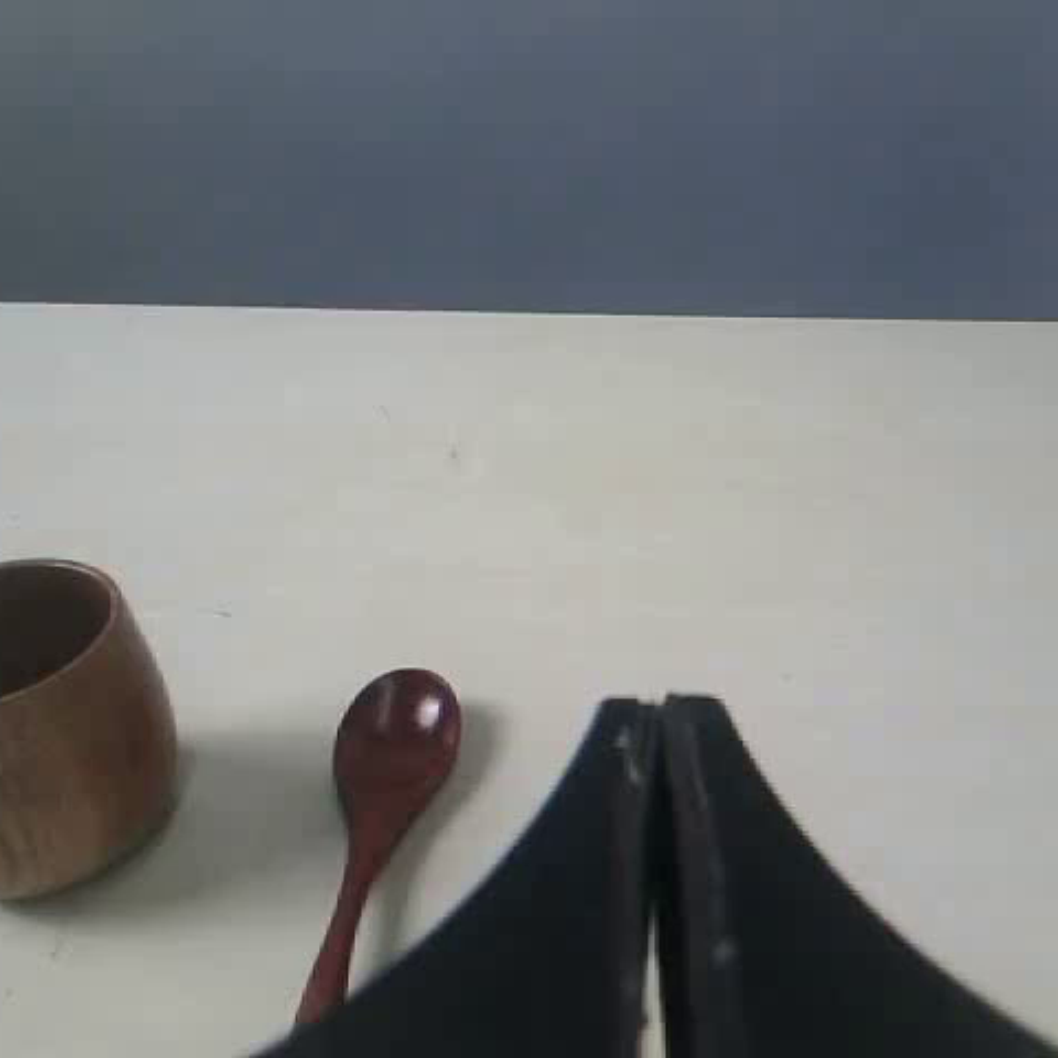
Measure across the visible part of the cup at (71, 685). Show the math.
Actual size ≈ 9.0 cm
Endpoints: (71, 563), (71, 882)
Apparent size = 882 − 563 = 319 px
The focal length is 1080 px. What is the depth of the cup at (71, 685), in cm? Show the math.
Distance = focal length × actual size ÷ apparent size = 1080 × 9.0 ÷ 319 = 30.5 cm
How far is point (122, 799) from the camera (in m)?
0.306
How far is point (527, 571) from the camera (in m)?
0.455
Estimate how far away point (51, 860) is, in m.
0.298
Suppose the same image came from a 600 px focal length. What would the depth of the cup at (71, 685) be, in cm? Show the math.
Distance = focal length × actual size ÷ apparent size = 600 × 9.0 ÷ 319 = 16.9 cm
